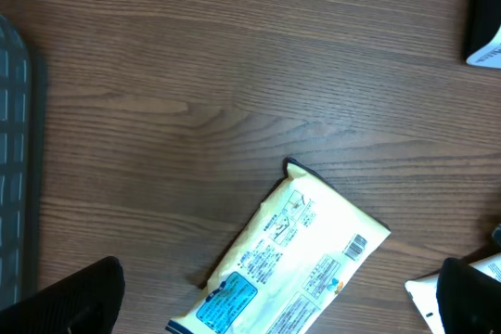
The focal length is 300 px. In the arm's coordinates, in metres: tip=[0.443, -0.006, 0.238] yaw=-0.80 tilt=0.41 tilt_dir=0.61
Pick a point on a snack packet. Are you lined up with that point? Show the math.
Snack packet: pixel (308, 239)
Going straight down, the gripper lands at: (259, 186)
Gap right in the picture ≈ 0.051 m
Gap up in the picture ≈ -0.054 m
Picture right, in the arm's axes = (cos(yaw), sin(yaw)) = (cos(-0.80), sin(-0.80)) = (0.697, -0.717)
Picture up, in the arm's axes = (-sin(yaw), cos(yaw)) = (0.717, 0.697)
Move = gap right · picture right + gap up · picture up = 0.051 · (0.697, -0.717) + (-0.054) · (0.717, 0.697) = (-0.003, -0.074) m
New position = tip + move = (0.443, -0.006) + (-0.003, -0.074) = (0.440, -0.080) m
Length of the move = √((-0.003)² + (-0.074)²) = 0.074 m
Lined up (within 0.02 m)? 0.074 ≥ 0.02, so no
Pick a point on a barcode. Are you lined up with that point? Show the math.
Barcode: pixel (358, 244)
Going straight down, the gripper lands at: (259, 186)
Gap right in the picture ≈ 0.101 m
Gap up in the picture ≈ -0.055 m
Picture right, in the arm's axes = (cos(yaw), sin(yaw)) = (cos(-0.80), sin(-0.80)) = (0.697, -0.717)
Picture up, in the arm's axes = (-sin(yaw), cos(yaw)) = (0.717, 0.697)
Move = gap right · picture right + gap up · picture up = 0.101 · (0.697, -0.717) + (-0.055) · (0.717, 0.697) = (0.031, -0.111) m
New position = tip + move = (0.443, -0.006) + (0.031, -0.111) = (0.474, -0.117) m
Length of the move = √(0.031² + (-0.111)²) = 0.115 m
Lined up (within 0.02 m)? 0.115 ≥ 0.02, so no
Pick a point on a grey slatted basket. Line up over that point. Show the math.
Grey slatted basket: pixel (11, 66)
Going straight down, the gripper lands at: (259, 186)
Gap right in the picture ≈ -0.213 m
Gap up in the picture ≈ 0.109 m
Picture right, in the arm's axes = (cos(yaw), sin(yaw)) = (cos(-0.80), sin(-0.80)) = (0.697, -0.717)
Picture up, in the arm's axes = (-sin(yaw), cos(yaw)) = (0.717, 0.697)
Move = gap right · picture right + gap up · picture up = -0.213 · (0.697, -0.717) + 0.109 · (0.717, 0.697) = (-0.070, 0.229) m
New position = tip + move = (0.443, -0.006) + (-0.070, 0.229) = (0.373, 0.223) m
Length of the move = √((-0.070)² + 0.229²) = 0.239 m
Lined up before the move (within 0.02 m)? 0.239 ≥ 0.02, so no
